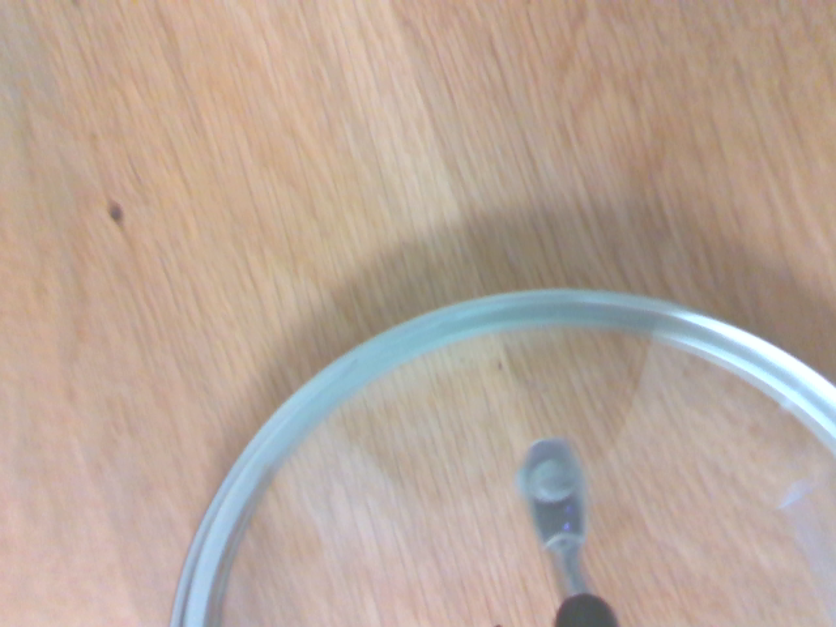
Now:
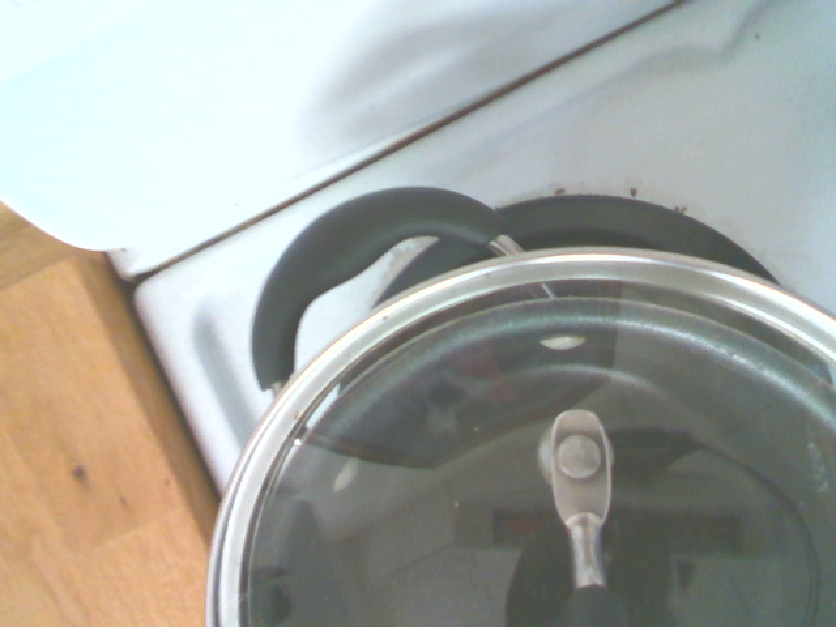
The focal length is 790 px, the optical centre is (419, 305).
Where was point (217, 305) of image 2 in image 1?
out of view
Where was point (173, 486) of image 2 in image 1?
out of view
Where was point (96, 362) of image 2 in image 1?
out of view
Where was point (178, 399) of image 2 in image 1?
out of view
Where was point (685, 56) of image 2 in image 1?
out of view
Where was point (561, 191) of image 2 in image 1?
out of view
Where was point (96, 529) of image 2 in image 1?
out of view
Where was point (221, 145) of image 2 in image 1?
out of view
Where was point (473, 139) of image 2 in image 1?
out of view
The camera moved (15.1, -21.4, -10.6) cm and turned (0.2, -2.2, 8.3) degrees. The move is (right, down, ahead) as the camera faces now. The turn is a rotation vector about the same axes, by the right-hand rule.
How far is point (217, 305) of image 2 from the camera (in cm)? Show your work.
In image 1: out of view, so can't triangulate
Depth by eye ≈ 31.9 cm
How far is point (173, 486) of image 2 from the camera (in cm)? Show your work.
In image 1: out of view, so can't triangulate
Depth by eye ≈ 30.5 cm
